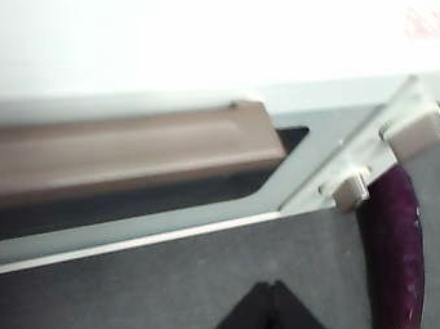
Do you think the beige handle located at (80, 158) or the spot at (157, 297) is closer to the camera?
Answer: Should be the beige handle located at (80, 158).
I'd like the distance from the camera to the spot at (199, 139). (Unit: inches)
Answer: About 9.0 in from the camera.
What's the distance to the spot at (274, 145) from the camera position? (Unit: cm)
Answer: 23.5 cm from the camera.
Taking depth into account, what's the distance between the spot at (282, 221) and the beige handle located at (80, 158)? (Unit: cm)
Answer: About 26.0 cm.
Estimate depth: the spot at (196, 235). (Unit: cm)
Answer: About 41.8 cm from the camera.
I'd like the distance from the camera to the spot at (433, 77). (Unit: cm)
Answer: Close to 28.0 cm.
